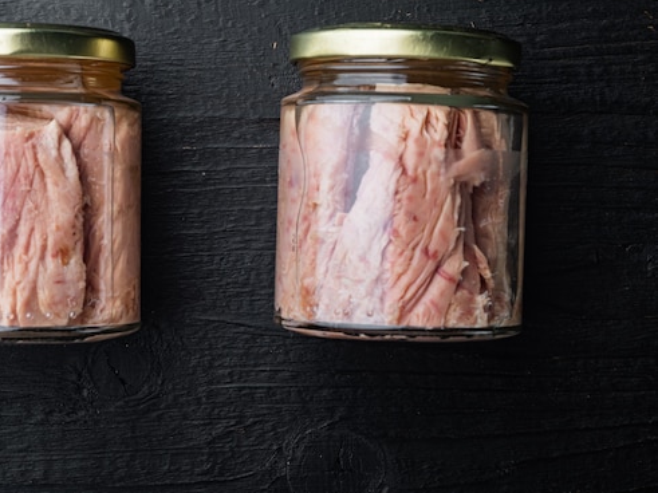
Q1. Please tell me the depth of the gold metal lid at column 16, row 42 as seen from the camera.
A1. Roughly 0.545 metres

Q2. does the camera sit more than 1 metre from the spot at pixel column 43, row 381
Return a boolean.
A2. False

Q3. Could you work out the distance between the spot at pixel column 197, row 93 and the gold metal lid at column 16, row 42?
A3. Roughly 0.080 metres

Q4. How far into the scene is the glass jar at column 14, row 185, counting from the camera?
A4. Roughly 0.541 metres

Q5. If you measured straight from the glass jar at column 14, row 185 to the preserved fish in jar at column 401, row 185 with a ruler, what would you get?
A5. Roughly 0.110 metres

